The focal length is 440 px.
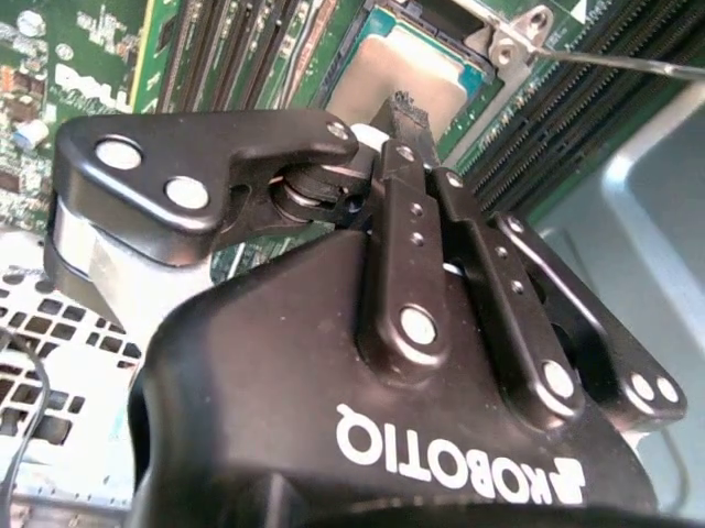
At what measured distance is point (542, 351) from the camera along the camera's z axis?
7.0cm

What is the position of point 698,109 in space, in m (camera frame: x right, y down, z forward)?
(0.125, -0.055, 0.156)

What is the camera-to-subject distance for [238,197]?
9.3 cm

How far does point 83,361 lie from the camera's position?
24.6cm

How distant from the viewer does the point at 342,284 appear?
0.07 meters

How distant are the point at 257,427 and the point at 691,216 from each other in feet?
0.53

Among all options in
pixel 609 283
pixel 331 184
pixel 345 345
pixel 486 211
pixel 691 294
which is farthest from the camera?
pixel 486 211

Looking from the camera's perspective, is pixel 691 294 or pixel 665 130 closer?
pixel 691 294

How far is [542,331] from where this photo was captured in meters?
0.07

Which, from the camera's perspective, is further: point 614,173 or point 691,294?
point 614,173

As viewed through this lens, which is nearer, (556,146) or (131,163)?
(131,163)

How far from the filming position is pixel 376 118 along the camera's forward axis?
5.93 inches

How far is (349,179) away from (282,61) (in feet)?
0.24

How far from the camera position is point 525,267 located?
0.10 metres

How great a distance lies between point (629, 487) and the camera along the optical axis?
0.07 m

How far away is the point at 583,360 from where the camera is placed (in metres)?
0.09

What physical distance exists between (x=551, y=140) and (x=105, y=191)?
0.532ft

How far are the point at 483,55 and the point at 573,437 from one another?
127mm

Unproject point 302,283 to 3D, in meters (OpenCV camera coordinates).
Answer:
(-0.008, 0.003, 0.067)

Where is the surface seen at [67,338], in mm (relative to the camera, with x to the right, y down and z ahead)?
(-164, 43, 250)

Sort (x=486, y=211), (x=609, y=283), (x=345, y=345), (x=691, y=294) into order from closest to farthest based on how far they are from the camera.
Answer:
(x=345, y=345), (x=691, y=294), (x=609, y=283), (x=486, y=211)

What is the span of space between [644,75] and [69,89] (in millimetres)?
209

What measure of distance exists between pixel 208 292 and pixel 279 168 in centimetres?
4.2
